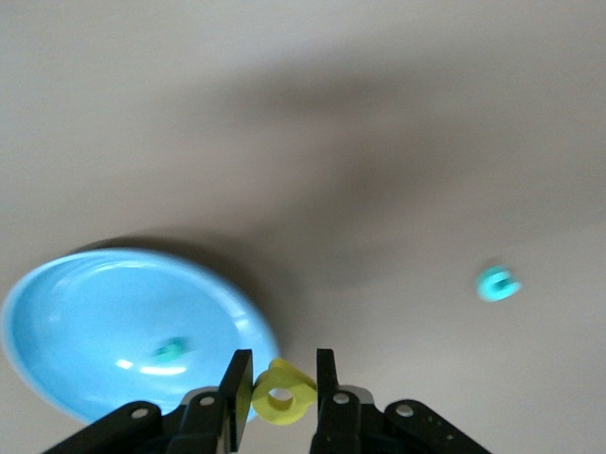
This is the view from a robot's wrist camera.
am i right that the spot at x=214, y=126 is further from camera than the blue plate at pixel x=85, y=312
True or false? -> false
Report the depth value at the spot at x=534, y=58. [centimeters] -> 19.4 centimeters
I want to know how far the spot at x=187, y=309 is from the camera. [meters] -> 0.273 meters
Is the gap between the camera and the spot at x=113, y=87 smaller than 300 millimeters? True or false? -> true
